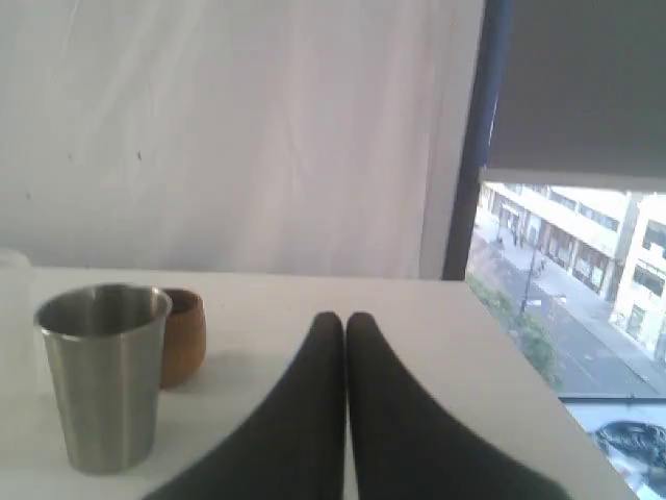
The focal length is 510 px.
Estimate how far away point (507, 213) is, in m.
1.07
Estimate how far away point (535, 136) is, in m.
0.86
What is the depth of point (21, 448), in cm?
41.3
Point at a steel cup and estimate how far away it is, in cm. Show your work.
Position in the image: (102, 376)
Endpoints: (82, 470), (107, 285)
Apparent size = sqrt((107 - 82)^2 + (470 - 285)^2) = 187 px
Actual size ≈ 14.2 cm
Depth = focal length * actual size / apparent size = 510 * 14.2 / 187 = 38.7 cm
